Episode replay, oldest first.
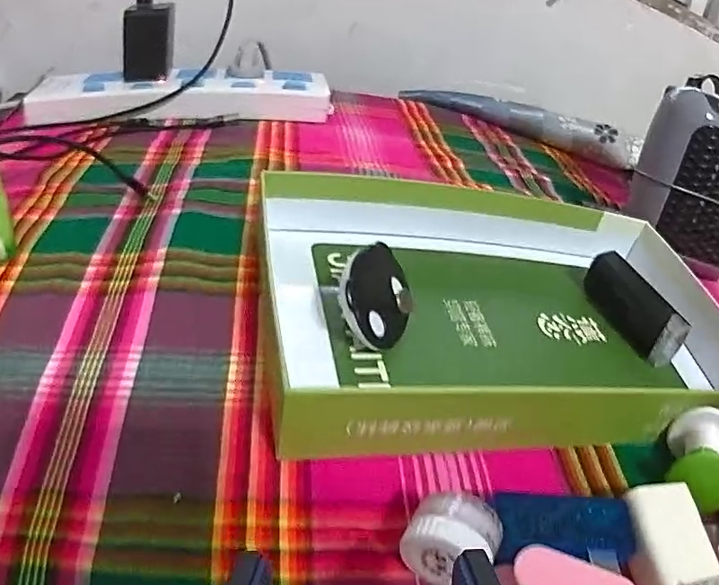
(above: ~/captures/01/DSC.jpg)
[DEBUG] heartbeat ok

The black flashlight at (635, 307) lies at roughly 0.26 metres from the camera.
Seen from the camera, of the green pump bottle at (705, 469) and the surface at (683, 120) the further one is the surface at (683, 120).
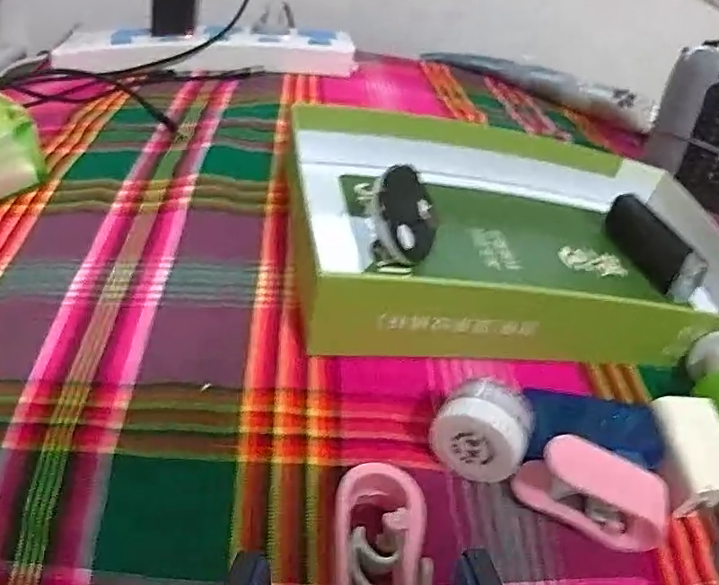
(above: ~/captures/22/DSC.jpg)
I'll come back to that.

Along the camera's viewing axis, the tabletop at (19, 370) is 0.16 metres out.
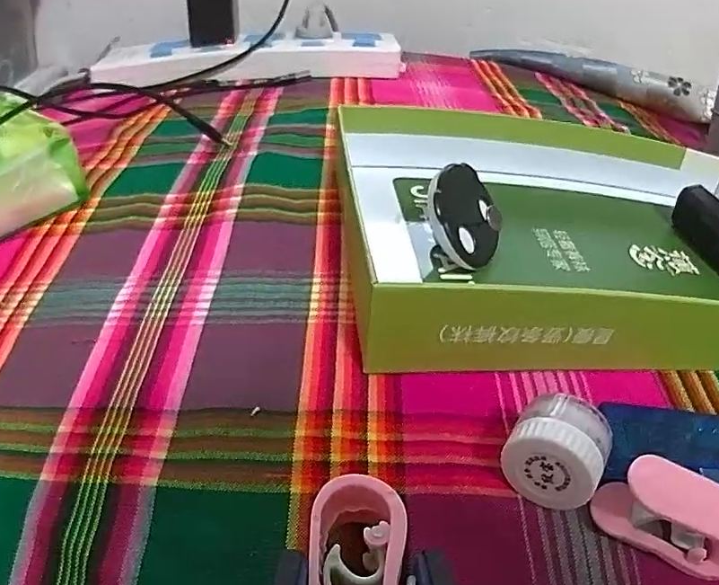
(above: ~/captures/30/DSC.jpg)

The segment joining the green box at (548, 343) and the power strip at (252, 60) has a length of 0.35 metres.
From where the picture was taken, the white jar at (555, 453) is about 0.12 metres away.
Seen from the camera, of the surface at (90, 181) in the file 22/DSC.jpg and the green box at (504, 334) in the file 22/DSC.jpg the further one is the surface at (90, 181) in the file 22/DSC.jpg.
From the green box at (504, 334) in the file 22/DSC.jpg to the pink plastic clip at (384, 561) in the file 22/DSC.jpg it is 0.10 metres.
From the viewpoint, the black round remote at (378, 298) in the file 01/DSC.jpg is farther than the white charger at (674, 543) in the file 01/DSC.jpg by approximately 0.07 metres.
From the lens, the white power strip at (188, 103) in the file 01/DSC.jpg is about 0.41 metres away.
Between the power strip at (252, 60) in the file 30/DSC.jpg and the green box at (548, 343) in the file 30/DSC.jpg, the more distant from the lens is the power strip.
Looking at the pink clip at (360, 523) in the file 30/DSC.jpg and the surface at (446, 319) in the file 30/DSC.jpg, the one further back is the surface at (446, 319) in the file 30/DSC.jpg.
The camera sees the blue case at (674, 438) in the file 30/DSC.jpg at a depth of 0.14 metres.
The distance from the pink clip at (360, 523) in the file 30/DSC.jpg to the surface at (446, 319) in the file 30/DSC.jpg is 0.06 metres.
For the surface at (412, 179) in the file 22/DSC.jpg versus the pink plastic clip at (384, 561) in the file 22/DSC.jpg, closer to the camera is the pink plastic clip at (384, 561) in the file 22/DSC.jpg.
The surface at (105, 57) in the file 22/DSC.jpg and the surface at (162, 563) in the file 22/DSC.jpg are 0.42 metres apart.
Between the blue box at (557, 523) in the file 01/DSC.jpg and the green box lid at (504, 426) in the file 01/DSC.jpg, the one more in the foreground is the blue box.
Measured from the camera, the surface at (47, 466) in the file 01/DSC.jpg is 0.16 metres away.
